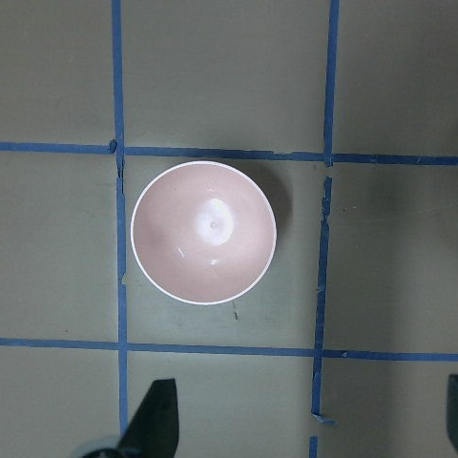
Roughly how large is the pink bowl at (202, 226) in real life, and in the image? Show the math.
Real size ≈ 14.7 cm
Edge pixels: (131, 232), (276, 232)
Apparent size = 276 − 131 = 145 px
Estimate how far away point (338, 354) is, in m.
0.538
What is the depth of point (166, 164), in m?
0.505
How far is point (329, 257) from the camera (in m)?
0.520
